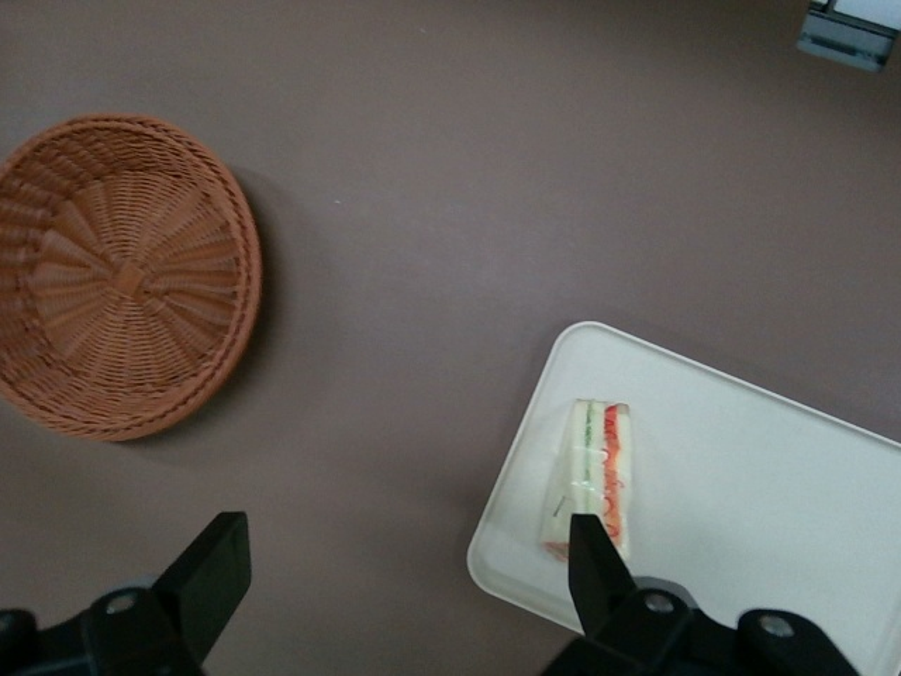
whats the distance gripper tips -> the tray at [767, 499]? roughly 43.9 cm
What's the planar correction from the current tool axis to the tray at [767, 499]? 29.2 cm right; 13.6 cm down
